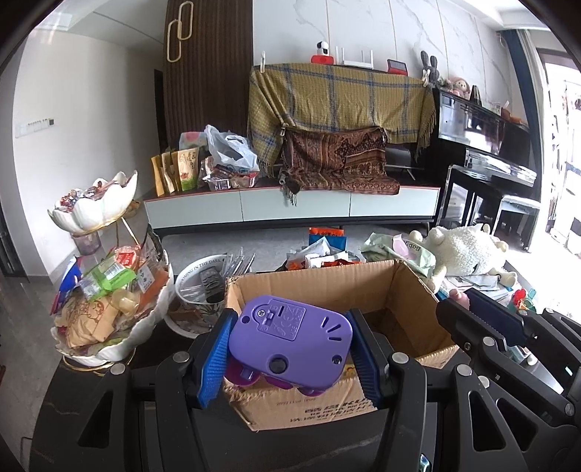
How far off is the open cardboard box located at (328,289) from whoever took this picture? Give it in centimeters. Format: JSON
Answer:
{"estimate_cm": 28.1}
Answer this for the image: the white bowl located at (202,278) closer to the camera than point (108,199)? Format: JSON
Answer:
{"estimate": false}
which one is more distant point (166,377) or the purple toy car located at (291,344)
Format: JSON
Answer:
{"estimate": "purple toy car located at (291,344)"}
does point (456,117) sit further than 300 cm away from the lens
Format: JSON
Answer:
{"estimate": false}
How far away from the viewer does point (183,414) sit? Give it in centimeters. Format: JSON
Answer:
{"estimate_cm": 4.5}
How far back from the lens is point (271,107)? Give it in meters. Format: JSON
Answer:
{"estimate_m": 1.239}
